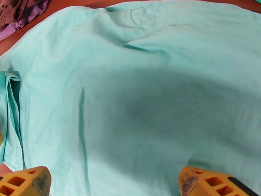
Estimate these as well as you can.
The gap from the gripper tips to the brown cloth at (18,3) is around 10.2 inches.
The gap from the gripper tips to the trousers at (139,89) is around 2.6 inches.
